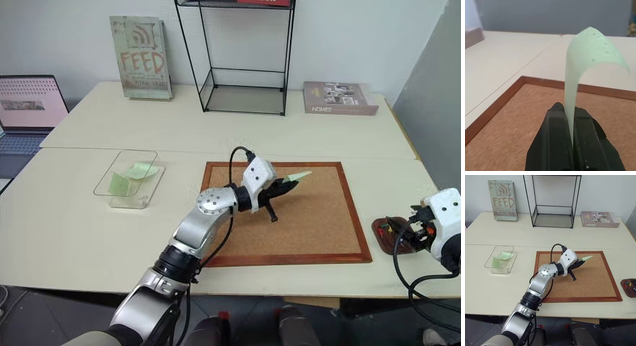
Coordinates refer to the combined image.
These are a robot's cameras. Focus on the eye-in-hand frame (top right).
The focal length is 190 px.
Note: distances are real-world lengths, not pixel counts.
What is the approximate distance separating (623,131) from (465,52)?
0.457m

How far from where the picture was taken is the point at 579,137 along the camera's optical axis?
64mm

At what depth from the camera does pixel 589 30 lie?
99 mm

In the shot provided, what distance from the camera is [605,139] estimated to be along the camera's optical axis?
0.067m

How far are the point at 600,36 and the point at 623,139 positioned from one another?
0.137m

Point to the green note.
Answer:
(587, 60)

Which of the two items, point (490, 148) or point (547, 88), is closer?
point (490, 148)

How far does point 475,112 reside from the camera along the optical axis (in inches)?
10.65

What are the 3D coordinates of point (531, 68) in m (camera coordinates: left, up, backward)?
(0.039, 0.034, -0.374)

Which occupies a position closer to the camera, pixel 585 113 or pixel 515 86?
pixel 585 113

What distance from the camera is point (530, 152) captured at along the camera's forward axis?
66 mm

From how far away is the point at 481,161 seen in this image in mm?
185

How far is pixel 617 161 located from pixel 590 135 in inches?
0.47

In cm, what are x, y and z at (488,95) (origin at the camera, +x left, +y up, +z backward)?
(10.2, -1.7, -30.5)

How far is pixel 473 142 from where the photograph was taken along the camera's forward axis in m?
0.207

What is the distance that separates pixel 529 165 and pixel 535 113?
0.585 ft

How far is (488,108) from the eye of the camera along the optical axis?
0.838 feet

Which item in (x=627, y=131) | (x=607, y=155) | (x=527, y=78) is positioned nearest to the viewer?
(x=607, y=155)
